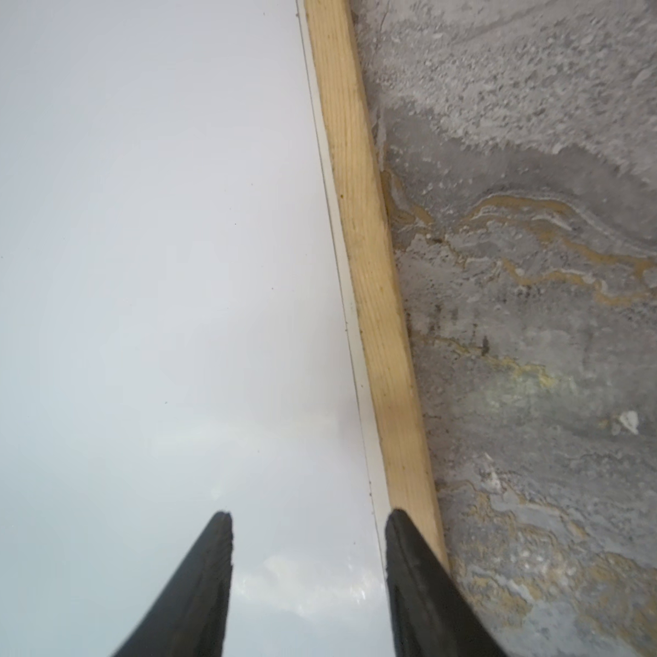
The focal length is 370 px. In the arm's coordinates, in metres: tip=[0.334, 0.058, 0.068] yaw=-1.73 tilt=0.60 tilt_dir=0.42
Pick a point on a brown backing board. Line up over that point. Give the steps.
Brown backing board: at (339, 76)
Going straight down, the gripper lands at: (354, 460)
Offset right in the image ≈ -0.001 m
Offset up in the image ≈ 0.136 m
Image right, in the arm's axes = (cos(yaw), sin(yaw)) = (cos(-1.73), sin(-1.73)) = (-0.159, -0.987)
Image up, in the arm's axes = (-sin(yaw), cos(yaw)) = (0.987, -0.159)
Move = offset right × image right + offset up × image up = -0.001 × (-0.159, -0.987) + 0.136 × (0.987, -0.159) = (0.134, -0.021) m
New position = tip + move = (0.334, 0.058) + (0.134, -0.021) = (0.468, 0.037) m
Length of the move = √(0.134² + (-0.021)²) = 0.136 m
Lined up before moving (within 0.02 m)? 0.136 ≥ 0.02, so no
